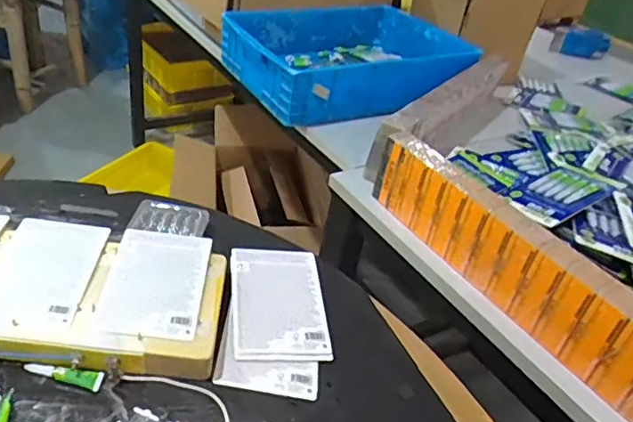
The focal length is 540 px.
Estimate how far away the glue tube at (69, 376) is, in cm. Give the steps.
Endpoints: (23, 368), (104, 379)
Real size ≈ 8.7 cm
Size in pixels = sqrt((104 - 23)^2 + (379 - 368)^2) = 82 px
Depth = focal length * real size / size in pixels = 540 * 8.7 / 82 = 57.3 cm
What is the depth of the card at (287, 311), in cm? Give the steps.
Endpoints: (281, 250), (281, 360)
Real size ≈ 14.1 cm
Size in pixels = 360 - 250 = 110 px
Depth = focal length * real size / size in pixels = 540 * 14.1 / 110 = 69.2 cm
